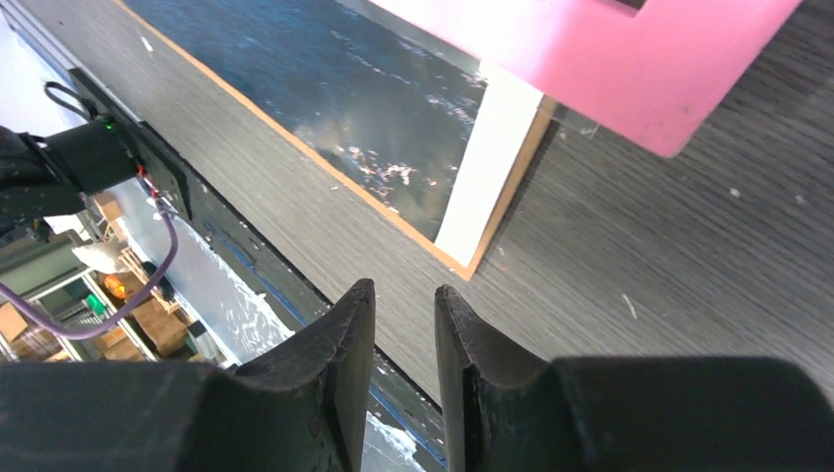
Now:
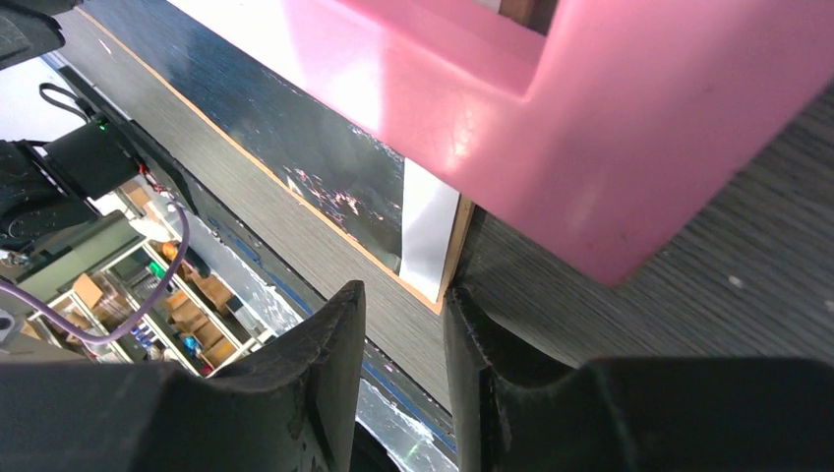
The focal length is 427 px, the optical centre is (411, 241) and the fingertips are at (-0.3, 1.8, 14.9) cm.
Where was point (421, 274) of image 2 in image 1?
[458, 238]
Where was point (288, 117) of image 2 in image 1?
[361, 95]
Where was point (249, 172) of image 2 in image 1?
[281, 162]
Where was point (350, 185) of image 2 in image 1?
[409, 154]
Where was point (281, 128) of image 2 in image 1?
[349, 107]
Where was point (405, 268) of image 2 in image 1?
[442, 235]
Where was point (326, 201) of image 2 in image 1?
[374, 176]
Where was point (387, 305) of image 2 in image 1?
[403, 289]
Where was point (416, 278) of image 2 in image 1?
[451, 244]
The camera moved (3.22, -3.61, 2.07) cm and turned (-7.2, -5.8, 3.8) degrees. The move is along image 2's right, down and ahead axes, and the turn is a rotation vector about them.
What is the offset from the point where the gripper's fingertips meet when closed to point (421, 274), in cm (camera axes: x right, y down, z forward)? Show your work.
Same point in image 1: (458, 238)
Lens distortion: small
Corrected for the turn = (458, 238) rotated by (7.2, 5.8, -3.8) degrees = (501, 179)
Disparity in y = 179 - 274 = -95 px
Pixels from centre = 179 - 241 = -62 px
Depth = (focal length × move down - pixels from centre × move ahead) / disparity = (427 × (-3.61) - (-62) × 2.07) / (-95) = (-1541.47 - (-128.34)) / (-95) = -1413.13 / (-95) = 14.9 cm
Right of the camera = (x - centre x) × depth / focal length = (421 - 411) × 14.9 / 427 = 0.3 cm
Down from the camera = (y - centre y) × depth / focal length = (274 - 241) × 14.9 / 427 = 1.2 cm
Offset = (right, down, depth) - fingertips = (0.3, 1.2, 14.9) - (-0.3, 1.8, 14.9) = (0.6, -0.6, 0.0) cm
Between the fingers? yes
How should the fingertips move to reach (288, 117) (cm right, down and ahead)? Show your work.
Same point in image 1: (361, 95)
Lens distortion: small
Corrected for the turn = (361, 95) rotated by (7.2, 5.8, -3.8) degrees = (391, 36)
Disparity in x = 391 - 288 = 103 px
Pixels from centre = 391 - 411 = -20 px
Depth = (focal length × move right - pixels from centre × move ahead) / disparity = (427 × 3.22 - (-20) × 2.07) / 103 = (1374.94 - (-41.4)) / 103 = 1416.34 / 103 = 13.8 cm
Right of the camera = (x - centre x) × depth / focal length = (288 - 411) × 13.8 / 427 = -4.0 cm
Down from the camera = (y - centre y) × depth / focal length = (117 - 241) × 13.8 / 427 = -4.0 cm
Offset = (right, down, depth) - fingertips = (-4.0, -4.0, 13.8) - (-0.3, 1.8, 14.9) = (-3.7, -5.8, -1.1) cm
Between the fingers? no
